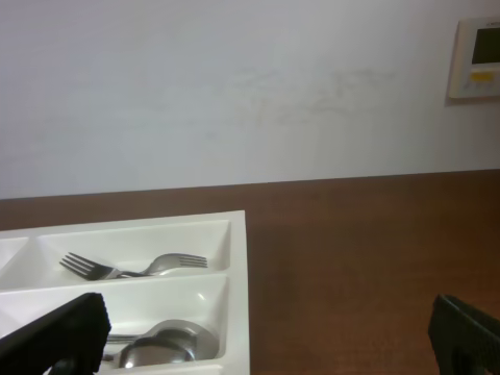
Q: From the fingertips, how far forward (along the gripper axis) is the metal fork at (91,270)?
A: Approximately 24.6 cm.
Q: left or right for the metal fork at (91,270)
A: I'm going with left.
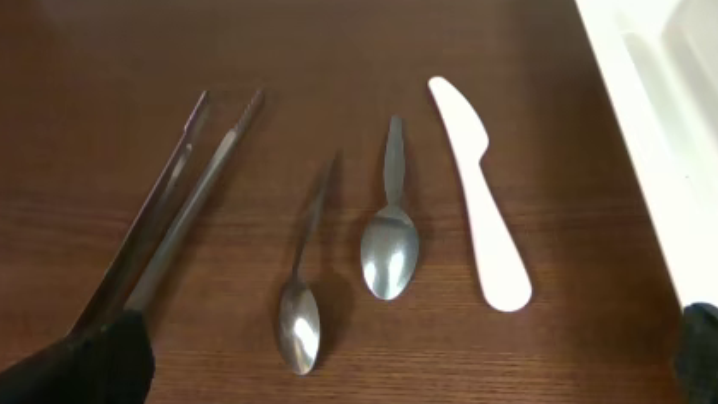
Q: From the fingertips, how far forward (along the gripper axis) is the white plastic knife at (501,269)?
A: Approximately 14.0 cm.
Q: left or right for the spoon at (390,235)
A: I'm going with left.
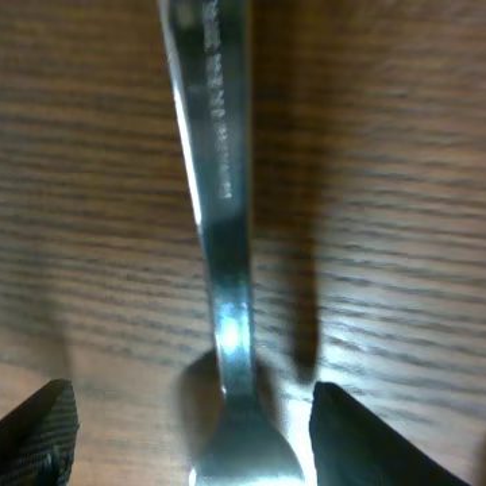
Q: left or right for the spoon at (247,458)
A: I'm going with right.
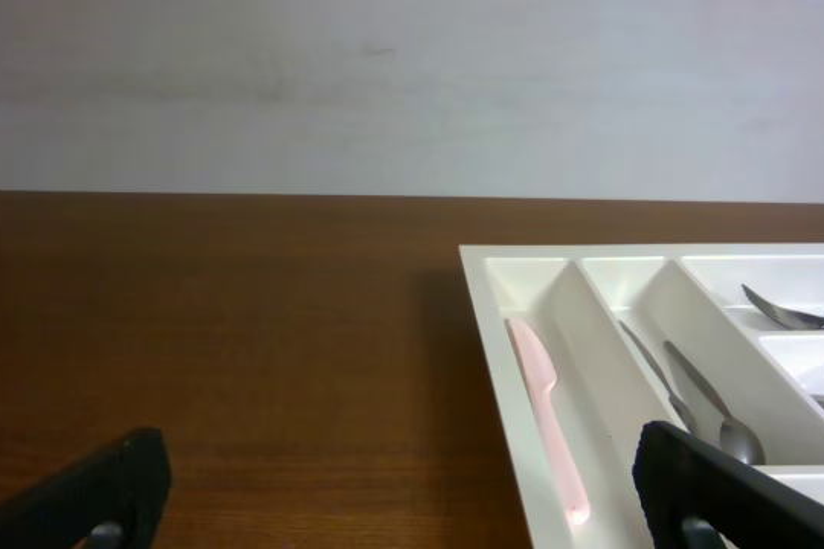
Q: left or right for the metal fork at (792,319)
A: I'm going with right.
